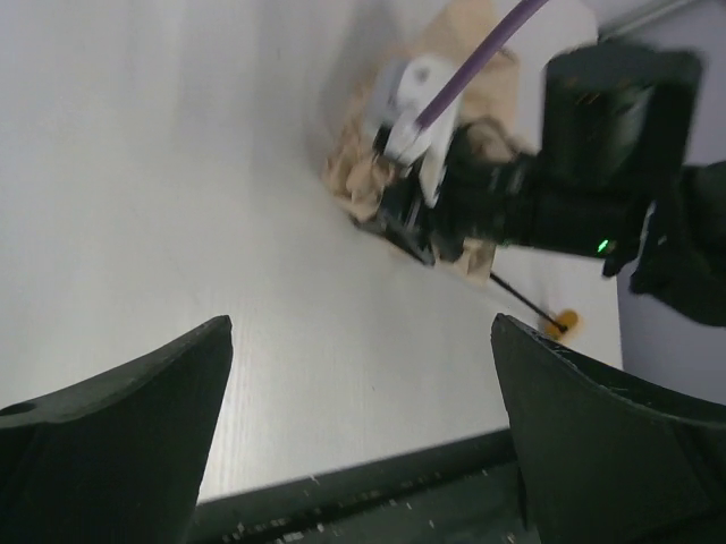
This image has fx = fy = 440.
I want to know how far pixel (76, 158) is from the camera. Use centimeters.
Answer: 26.1 centimeters
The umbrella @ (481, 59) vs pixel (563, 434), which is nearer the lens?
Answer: pixel (563, 434)
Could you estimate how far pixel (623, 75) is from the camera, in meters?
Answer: 0.207 meters
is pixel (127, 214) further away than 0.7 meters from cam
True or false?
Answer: false
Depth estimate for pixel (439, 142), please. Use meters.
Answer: 0.239 meters
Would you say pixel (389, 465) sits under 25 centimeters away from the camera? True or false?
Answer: false
